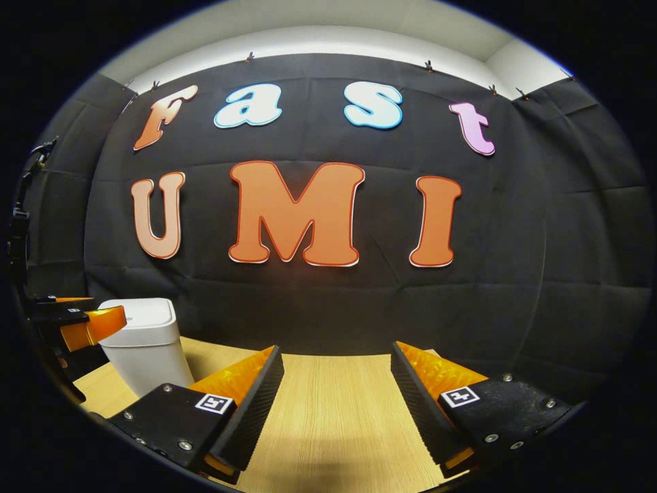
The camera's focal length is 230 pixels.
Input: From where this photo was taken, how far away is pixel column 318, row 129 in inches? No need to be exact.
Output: 28 inches
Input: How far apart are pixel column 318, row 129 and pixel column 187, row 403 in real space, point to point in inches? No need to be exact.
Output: 33 inches
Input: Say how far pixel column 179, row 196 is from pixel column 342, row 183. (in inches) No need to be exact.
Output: 23 inches
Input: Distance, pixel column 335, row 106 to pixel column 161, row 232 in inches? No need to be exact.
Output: 33 inches
